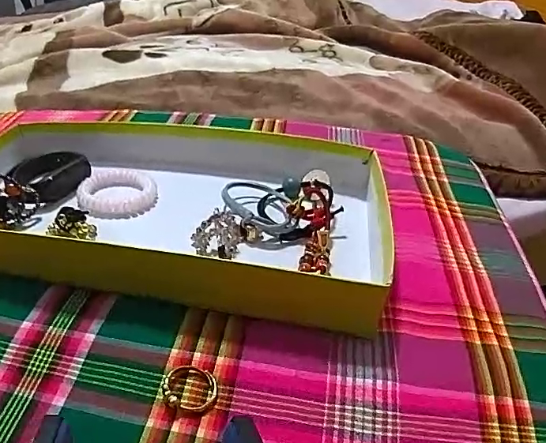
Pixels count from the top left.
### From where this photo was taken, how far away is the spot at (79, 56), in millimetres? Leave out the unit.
846

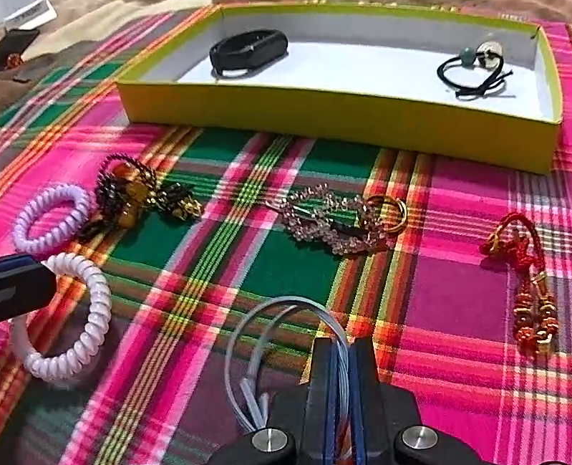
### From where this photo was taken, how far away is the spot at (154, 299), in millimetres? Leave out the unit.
186

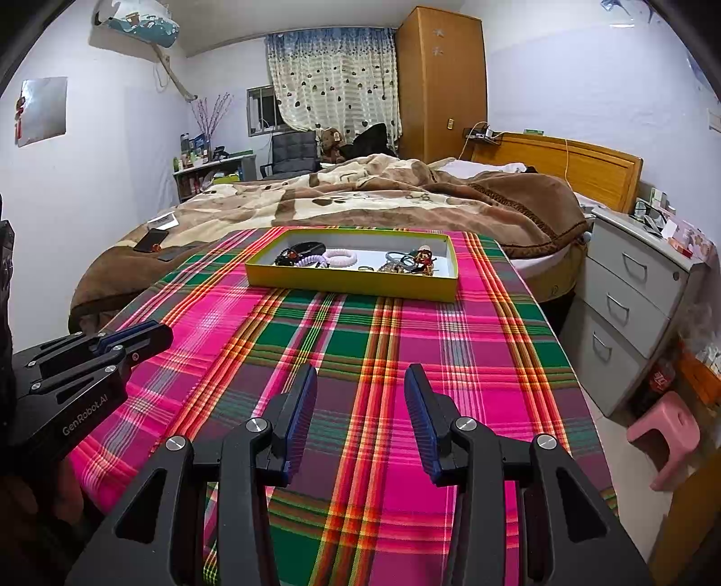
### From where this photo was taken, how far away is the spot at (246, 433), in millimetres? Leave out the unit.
71

